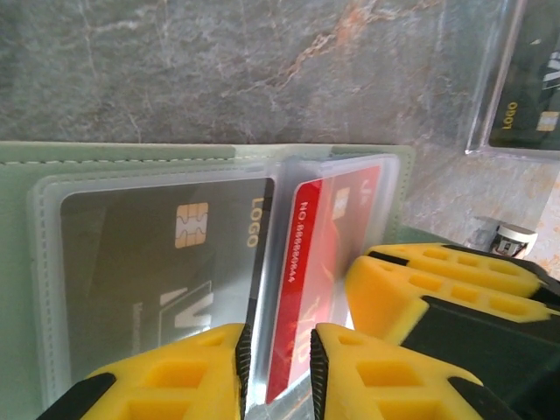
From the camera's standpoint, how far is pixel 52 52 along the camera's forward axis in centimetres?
6.1

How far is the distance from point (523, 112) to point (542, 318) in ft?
0.481

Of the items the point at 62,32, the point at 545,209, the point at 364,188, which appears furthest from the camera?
the point at 545,209

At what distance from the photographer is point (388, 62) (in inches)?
5.10

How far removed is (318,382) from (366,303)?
49 millimetres

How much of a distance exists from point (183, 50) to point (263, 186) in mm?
40

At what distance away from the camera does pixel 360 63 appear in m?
0.119

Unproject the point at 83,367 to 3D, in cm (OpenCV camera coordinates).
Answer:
(-4.4, 3.6, 7.8)

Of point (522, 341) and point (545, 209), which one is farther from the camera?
point (545, 209)

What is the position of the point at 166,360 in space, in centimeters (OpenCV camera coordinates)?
(-2.2, 3.1, 7.0)

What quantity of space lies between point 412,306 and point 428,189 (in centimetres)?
10.8

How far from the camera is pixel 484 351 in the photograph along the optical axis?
0.316 feet

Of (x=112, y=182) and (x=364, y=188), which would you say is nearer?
(x=112, y=182)

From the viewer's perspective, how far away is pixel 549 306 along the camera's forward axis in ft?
0.352

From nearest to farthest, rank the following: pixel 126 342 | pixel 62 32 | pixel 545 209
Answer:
pixel 62 32 → pixel 126 342 → pixel 545 209

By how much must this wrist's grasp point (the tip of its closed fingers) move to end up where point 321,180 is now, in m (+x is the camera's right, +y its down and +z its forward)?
(0.013, -0.044, 0.010)

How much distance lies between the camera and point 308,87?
105 millimetres

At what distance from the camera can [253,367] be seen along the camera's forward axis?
122 mm

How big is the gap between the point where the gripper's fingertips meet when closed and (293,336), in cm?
3.4

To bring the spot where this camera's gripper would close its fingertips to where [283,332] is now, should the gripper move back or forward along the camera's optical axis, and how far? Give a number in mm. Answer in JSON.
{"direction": "forward", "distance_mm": 26}

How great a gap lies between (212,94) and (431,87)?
119 millimetres

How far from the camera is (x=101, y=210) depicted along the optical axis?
7.0 cm

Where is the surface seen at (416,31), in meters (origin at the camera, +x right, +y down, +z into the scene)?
(0.055, -0.071, 0.135)

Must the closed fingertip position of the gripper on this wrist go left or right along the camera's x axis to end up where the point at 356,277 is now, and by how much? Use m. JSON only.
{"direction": "right", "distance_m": 0.030}

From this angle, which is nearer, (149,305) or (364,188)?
(149,305)

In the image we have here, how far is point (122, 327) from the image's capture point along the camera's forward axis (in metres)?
0.080
